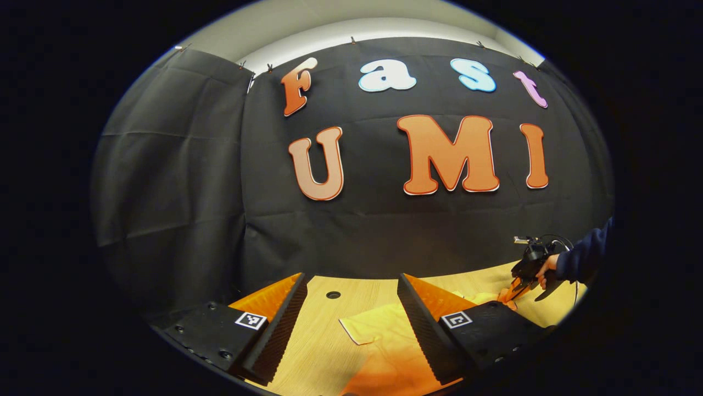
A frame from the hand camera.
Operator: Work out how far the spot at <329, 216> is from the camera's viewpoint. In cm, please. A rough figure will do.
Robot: 74
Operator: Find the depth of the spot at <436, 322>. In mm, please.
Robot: 63
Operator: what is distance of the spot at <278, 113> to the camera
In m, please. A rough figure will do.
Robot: 0.88
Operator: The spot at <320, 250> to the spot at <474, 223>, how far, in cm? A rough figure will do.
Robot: 69
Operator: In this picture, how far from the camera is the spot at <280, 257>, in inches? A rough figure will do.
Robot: 31
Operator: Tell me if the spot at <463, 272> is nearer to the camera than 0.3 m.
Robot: No.
